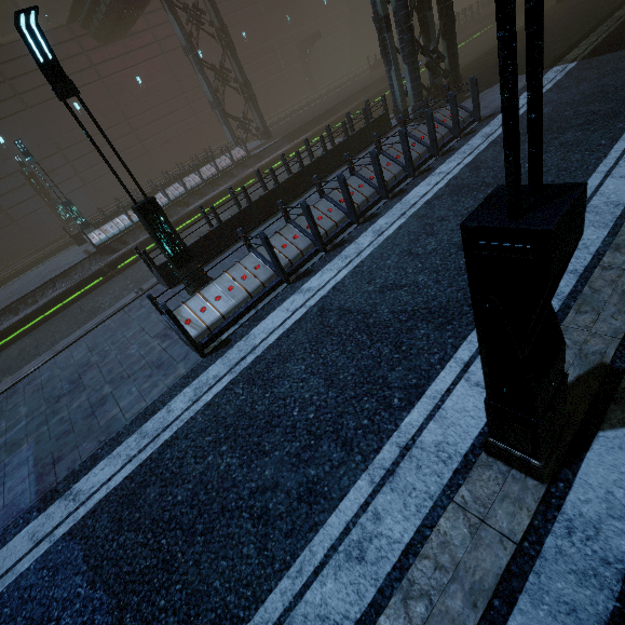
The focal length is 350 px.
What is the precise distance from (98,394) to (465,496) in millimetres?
6792

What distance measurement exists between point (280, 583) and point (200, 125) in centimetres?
3817

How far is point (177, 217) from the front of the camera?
1807 cm

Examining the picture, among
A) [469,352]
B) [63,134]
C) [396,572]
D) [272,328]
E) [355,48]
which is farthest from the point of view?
[355,48]

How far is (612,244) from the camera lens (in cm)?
486

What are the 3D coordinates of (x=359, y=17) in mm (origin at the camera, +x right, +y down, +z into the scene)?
(5783, -36116, 41945)

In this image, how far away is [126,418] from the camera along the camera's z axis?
5.96 meters

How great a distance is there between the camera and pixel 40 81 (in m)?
25.0

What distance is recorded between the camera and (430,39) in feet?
44.0

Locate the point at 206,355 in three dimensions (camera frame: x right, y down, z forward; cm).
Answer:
(-201, 82, 652)

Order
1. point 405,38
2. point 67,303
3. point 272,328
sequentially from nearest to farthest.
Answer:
1. point 272,328
2. point 405,38
3. point 67,303

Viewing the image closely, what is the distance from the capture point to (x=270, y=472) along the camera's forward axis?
414 centimetres

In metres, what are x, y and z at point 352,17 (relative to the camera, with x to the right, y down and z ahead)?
(4.78, -35.56, 41.27)

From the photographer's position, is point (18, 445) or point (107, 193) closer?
point (18, 445)

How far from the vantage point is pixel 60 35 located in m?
25.1

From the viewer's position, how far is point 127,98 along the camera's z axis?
29.0 m

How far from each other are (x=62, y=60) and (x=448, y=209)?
3325cm

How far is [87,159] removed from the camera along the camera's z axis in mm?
28028

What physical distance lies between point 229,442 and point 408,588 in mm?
2716

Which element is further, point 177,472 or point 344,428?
point 177,472

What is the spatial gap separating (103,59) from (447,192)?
3276 cm

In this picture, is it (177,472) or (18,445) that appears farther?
(18,445)

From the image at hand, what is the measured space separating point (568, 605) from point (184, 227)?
1919cm
